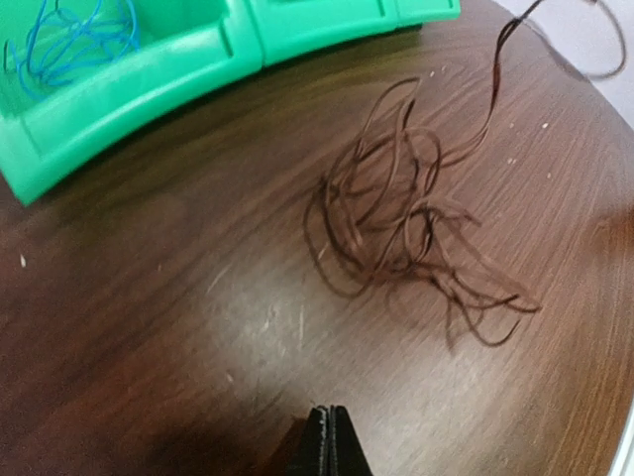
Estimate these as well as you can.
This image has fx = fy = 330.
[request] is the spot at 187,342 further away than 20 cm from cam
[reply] Nope
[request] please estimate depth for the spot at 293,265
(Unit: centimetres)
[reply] 13.0 cm
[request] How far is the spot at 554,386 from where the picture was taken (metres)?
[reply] 0.133 m
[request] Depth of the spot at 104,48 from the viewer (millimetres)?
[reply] 157 mm
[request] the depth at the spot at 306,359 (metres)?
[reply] 0.114 m
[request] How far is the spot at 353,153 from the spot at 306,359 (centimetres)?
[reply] 10.3 cm
